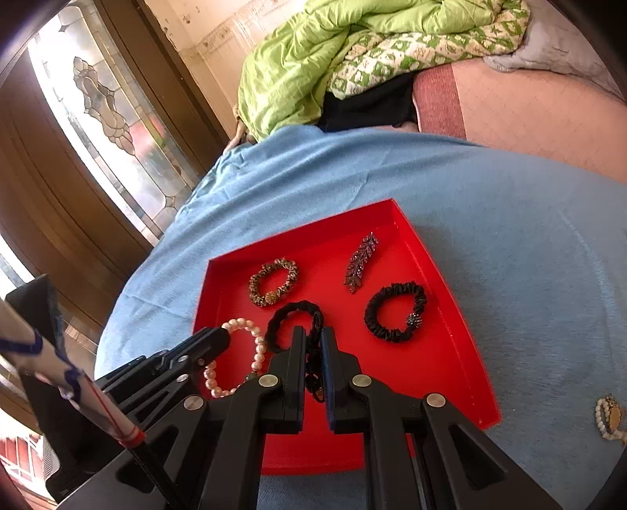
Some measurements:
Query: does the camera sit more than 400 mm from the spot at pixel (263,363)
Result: no
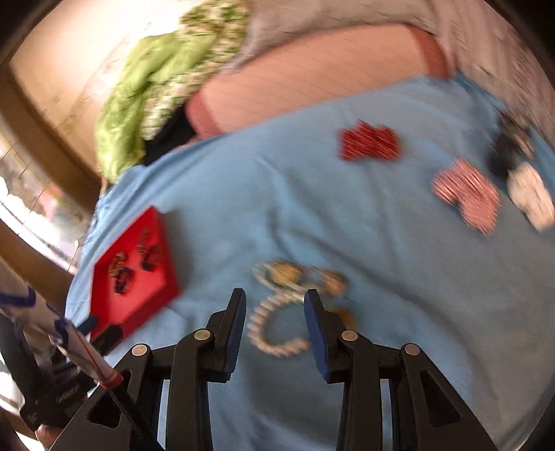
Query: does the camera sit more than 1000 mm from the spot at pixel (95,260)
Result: no
